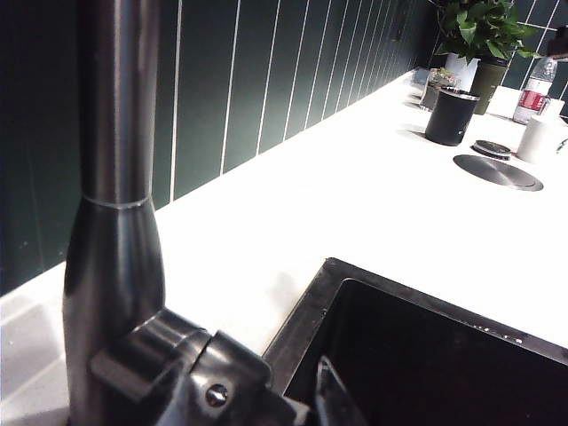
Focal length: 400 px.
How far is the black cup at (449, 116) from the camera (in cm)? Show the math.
True size ≈ 7.8 cm
Edge pixels: (432, 110), (468, 123)
Size in the image = √((468 - 432)² + (123 - 110)²) = 38 px
Depth = focal length · true size / size in the image = 400 · 7.8 / 38 = 82.1 cm
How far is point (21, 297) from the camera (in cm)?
21.5
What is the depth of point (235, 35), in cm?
33.4
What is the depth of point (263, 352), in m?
0.28
